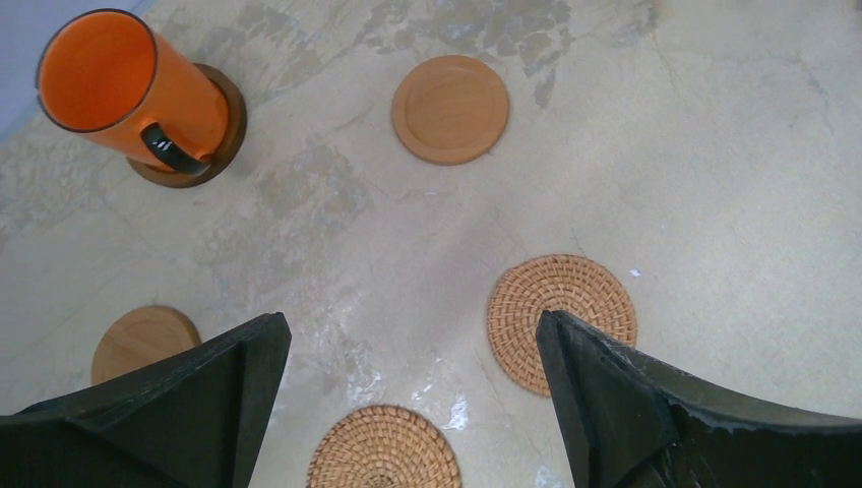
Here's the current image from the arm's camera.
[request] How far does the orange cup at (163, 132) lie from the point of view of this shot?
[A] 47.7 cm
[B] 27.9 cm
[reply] [B] 27.9 cm
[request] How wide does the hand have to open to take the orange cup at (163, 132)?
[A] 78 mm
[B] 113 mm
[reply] [A] 78 mm
